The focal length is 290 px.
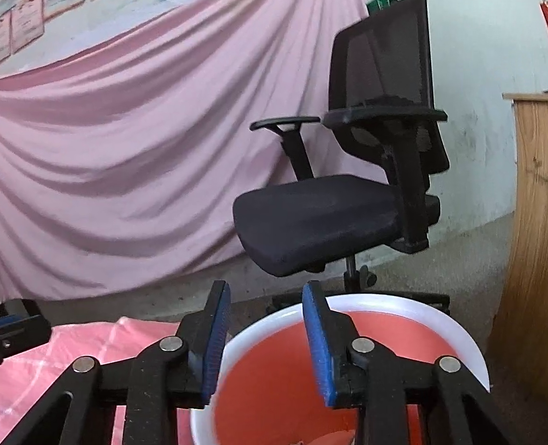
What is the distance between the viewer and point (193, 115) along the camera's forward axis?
930 millimetres

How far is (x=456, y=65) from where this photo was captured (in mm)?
1079

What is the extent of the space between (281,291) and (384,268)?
0.475m

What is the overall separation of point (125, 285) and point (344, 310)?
3.136ft

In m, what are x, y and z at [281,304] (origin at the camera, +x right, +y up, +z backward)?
(0.030, -0.312, -1.082)

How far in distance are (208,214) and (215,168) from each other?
16.7 centimetres

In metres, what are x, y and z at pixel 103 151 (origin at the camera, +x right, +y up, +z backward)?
(-0.614, 0.254, -0.910)

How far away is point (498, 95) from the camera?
115.8 centimetres

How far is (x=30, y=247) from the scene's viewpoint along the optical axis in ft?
2.953

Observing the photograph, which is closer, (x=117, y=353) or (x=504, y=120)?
(x=117, y=353)

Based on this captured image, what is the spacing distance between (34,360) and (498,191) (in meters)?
1.974

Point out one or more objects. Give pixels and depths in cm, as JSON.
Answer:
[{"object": "bin", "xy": [462, 336], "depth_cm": 23.6}]

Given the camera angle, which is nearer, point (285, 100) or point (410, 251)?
point (410, 251)

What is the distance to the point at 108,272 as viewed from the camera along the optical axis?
1.009 m

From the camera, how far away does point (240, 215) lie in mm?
726

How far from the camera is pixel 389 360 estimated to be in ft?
0.233

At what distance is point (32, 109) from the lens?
795mm

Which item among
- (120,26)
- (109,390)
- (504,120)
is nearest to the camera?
(109,390)
